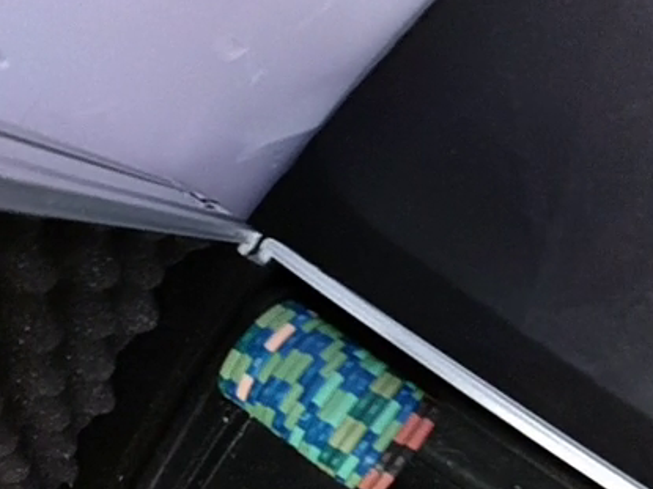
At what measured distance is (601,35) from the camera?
18.0cm

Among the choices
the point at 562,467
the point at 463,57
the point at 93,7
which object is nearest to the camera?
the point at 93,7

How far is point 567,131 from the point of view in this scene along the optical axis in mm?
180

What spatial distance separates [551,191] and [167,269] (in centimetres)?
13.4

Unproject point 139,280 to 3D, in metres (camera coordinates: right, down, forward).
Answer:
(-0.053, 0.010, 0.145)

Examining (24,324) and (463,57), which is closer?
(24,324)

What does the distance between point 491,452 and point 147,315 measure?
0.12 m

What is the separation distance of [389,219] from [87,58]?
0.12m

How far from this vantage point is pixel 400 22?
0.21 m

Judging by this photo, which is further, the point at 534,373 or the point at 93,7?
the point at 534,373

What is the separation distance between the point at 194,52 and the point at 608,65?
0.492 ft

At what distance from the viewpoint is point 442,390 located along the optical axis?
157 millimetres

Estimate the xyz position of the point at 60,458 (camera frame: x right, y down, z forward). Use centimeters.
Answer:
(-9.0, 6.9, 15.4)

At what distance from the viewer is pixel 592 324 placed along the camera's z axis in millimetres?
171

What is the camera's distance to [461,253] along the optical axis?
7.30 inches

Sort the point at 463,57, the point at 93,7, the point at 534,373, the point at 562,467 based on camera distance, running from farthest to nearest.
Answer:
the point at 463,57, the point at 534,373, the point at 562,467, the point at 93,7

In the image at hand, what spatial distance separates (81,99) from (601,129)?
17.1 centimetres

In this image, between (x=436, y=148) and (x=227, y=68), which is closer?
(x=227, y=68)

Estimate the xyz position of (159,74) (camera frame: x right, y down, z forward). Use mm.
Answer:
(-46, -46, 137)

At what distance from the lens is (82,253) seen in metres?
0.11

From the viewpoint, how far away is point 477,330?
0.18m

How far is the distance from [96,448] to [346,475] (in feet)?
0.29

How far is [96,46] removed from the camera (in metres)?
0.11
